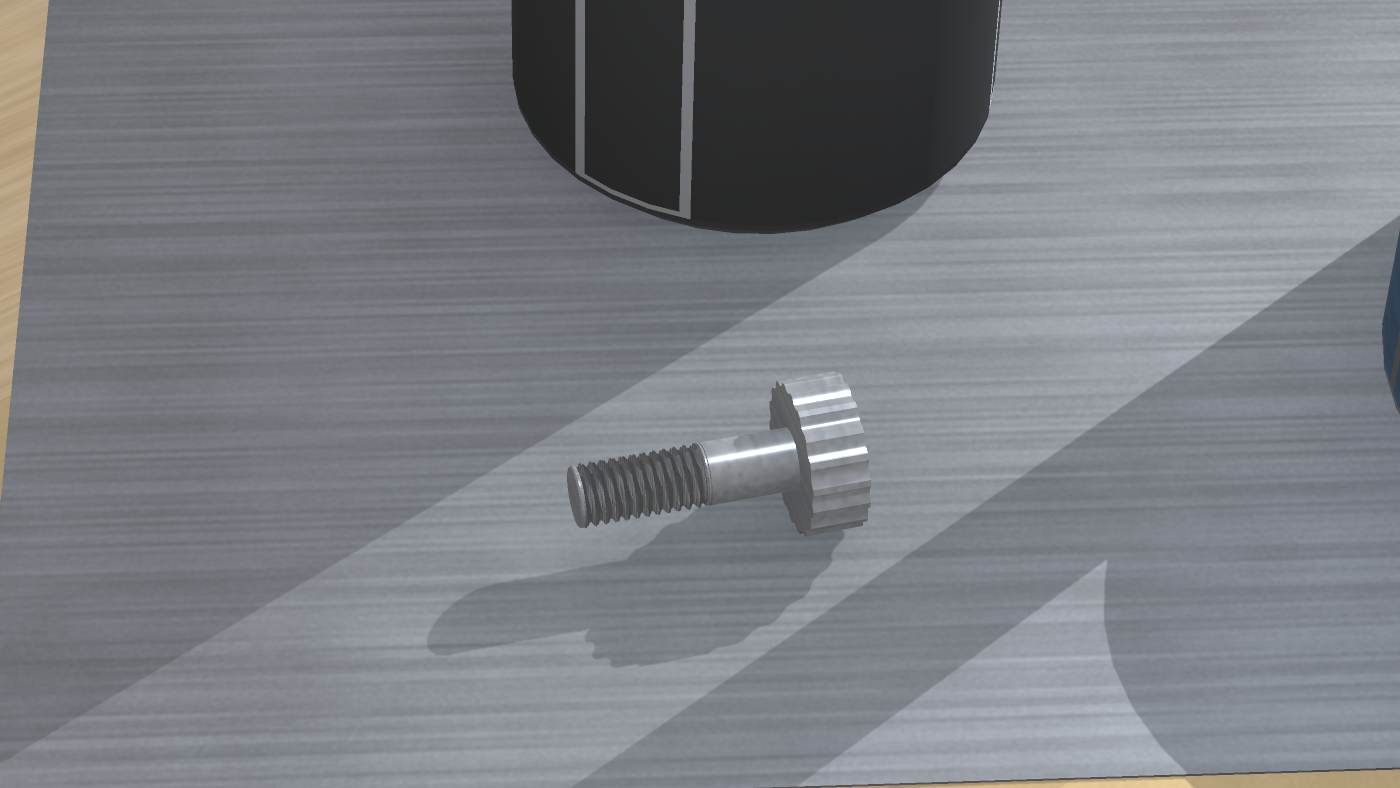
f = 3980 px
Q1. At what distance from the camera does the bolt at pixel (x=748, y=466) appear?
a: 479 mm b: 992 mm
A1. a: 479 mm

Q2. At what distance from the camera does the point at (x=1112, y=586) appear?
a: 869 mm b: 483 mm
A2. b: 483 mm

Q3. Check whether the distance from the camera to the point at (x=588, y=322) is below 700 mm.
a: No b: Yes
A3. b: Yes

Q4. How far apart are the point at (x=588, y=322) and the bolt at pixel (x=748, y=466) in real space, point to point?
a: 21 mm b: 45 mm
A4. b: 45 mm

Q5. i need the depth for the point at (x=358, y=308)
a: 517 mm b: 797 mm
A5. a: 517 mm

